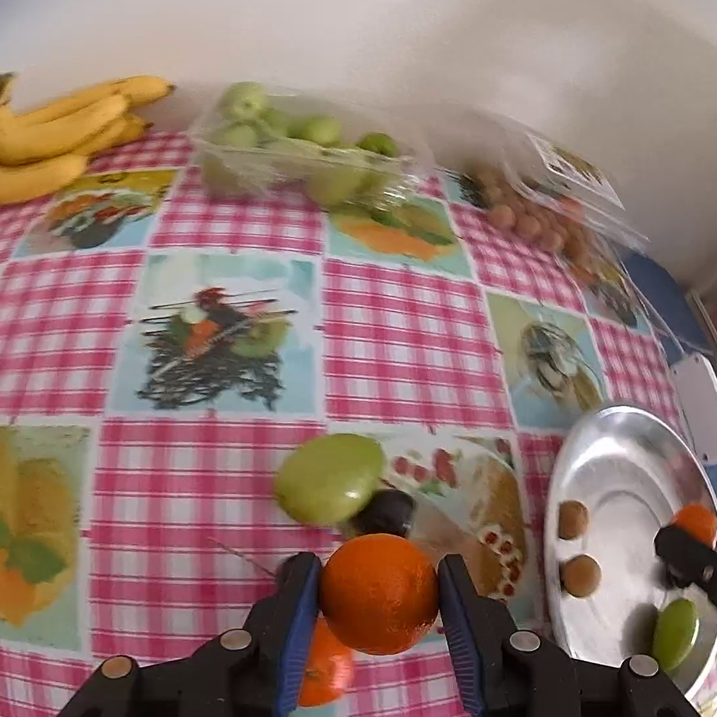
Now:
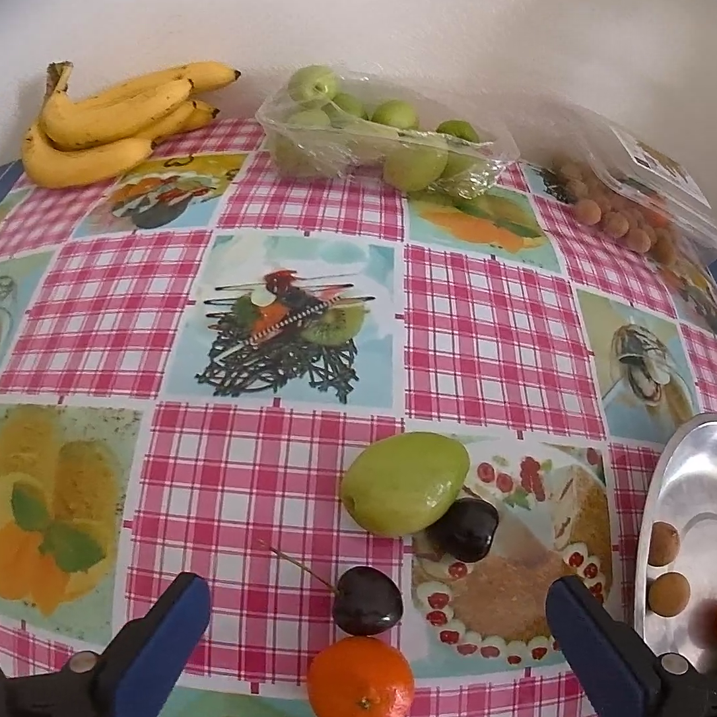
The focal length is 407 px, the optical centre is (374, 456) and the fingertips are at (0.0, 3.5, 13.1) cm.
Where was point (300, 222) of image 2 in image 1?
[228, 240]
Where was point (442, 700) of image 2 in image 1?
[381, 670]
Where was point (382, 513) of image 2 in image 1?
[310, 507]
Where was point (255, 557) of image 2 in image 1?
[202, 554]
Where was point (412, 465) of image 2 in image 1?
[333, 463]
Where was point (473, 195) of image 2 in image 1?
[390, 207]
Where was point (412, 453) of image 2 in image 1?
[332, 453]
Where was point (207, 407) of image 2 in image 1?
[149, 420]
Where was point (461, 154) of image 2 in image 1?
[379, 170]
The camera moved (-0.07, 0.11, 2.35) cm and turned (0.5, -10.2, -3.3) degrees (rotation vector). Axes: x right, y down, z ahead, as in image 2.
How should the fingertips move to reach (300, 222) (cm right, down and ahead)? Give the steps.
In image 1: (228, 240)
Lens distortion: too large to triangulate
Depth ≈ 23.1 cm
Right of the camera ≈ -4.9 cm
Down from the camera ≈ -15.3 cm
Offset = (right, down, depth) - fingertips = (-4.9, -15.3, 23.1) - (0.0, 3.5, 13.1) = (-4.9, -18.8, 10.0) cm
Between the fingers? no
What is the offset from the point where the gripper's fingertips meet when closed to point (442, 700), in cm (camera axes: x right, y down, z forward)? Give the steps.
In image 1: (381, 670)
Lens distortion: too large to triangulate
Depth ≈ 15.7 cm
Right of the camera ≈ 3.0 cm
Down from the camera ≈ 10.9 cm
Offset = (right, down, depth) - fingertips = (3.0, 10.9, 15.7) - (0.0, 3.5, 13.1) = (3.0, 7.4, 2.6) cm
Between the fingers? no
